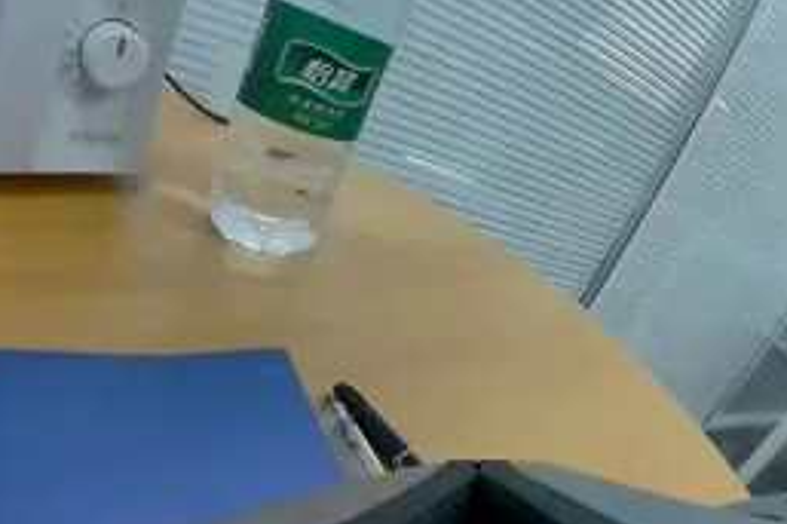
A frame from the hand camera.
The breadth of the green label is about 77 mm.
